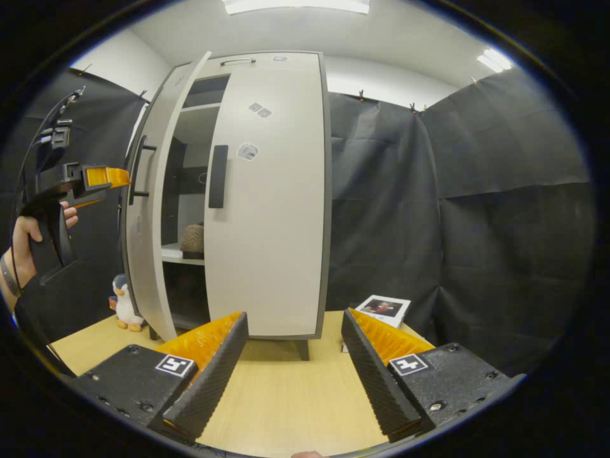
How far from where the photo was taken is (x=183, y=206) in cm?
67.2

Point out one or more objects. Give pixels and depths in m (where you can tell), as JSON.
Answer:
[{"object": "shoe", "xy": [193, 239], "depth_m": 0.392}, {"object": "cabinet", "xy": [264, 210], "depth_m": 0.400}, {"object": "bench", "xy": [290, 407]}]

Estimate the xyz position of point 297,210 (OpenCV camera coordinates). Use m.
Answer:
(-0.015, -0.042, 0.416)

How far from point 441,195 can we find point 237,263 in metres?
1.066

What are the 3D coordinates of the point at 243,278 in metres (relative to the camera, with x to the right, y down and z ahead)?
(-0.126, 0.118, 0.397)

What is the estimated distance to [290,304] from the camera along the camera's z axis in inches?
16.28

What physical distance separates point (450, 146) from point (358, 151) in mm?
540

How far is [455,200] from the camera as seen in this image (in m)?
0.829

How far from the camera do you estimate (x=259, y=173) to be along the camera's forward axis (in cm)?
39.4

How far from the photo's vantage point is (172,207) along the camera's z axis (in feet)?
2.046

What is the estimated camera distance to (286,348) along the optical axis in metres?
0.489

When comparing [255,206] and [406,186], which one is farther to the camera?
[406,186]

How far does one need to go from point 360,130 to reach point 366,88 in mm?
466

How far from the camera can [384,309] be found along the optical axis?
2.018 feet

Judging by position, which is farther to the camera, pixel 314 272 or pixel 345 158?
pixel 345 158

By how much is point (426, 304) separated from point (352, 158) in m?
1.011

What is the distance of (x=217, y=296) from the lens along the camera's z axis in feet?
1.272

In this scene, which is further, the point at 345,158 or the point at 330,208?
the point at 345,158
